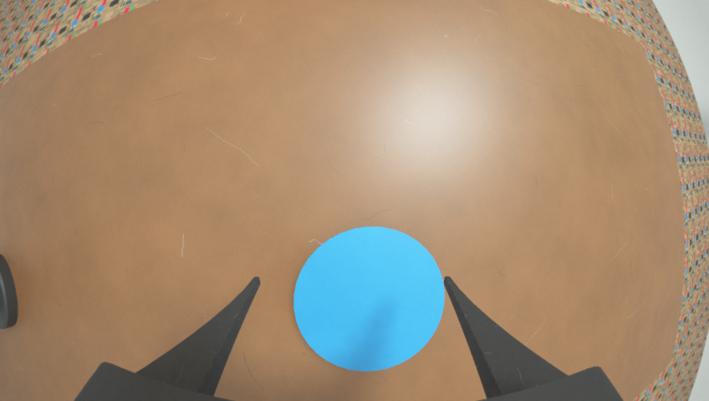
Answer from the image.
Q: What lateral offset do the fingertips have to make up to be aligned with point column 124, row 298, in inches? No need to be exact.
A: Best guess: 7 inches to the left.
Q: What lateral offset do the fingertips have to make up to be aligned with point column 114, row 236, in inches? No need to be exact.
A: Best guess: 7 inches to the left.
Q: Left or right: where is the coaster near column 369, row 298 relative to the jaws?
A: Right, I think.
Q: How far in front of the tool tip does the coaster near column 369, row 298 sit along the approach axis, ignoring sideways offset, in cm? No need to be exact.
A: Around 3 centimetres forward.
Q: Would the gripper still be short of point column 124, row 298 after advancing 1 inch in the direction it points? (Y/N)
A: N.
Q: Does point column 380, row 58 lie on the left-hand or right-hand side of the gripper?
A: Right!
